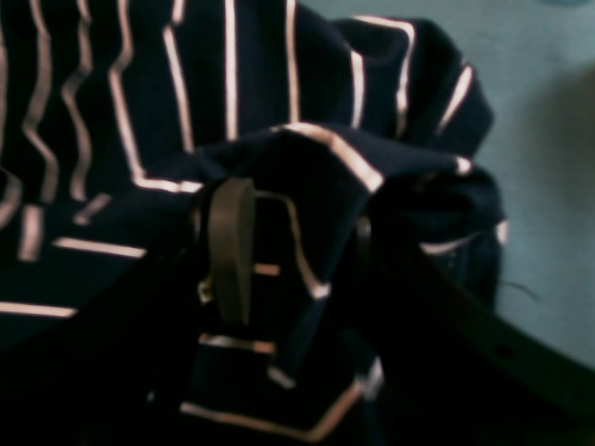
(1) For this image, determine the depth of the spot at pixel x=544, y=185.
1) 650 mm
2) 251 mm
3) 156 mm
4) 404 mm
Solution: 3)
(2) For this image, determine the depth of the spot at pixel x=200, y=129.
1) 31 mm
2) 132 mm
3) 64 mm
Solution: 2)
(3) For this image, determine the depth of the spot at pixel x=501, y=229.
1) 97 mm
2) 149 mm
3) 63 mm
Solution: 2)
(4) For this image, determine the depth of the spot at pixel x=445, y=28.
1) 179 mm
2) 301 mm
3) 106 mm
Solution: 1)
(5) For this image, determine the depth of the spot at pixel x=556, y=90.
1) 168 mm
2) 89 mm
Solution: 1)
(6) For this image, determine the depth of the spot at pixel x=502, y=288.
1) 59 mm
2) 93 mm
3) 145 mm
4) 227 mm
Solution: 3)
